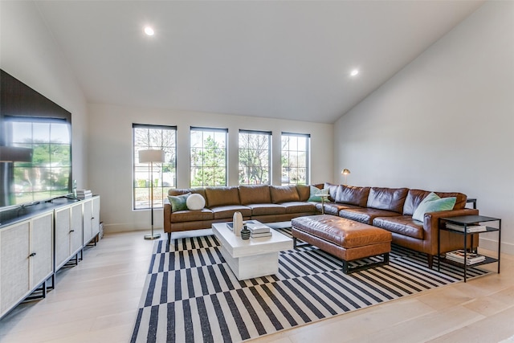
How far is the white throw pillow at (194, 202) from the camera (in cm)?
382.8
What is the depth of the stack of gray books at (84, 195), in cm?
311.9
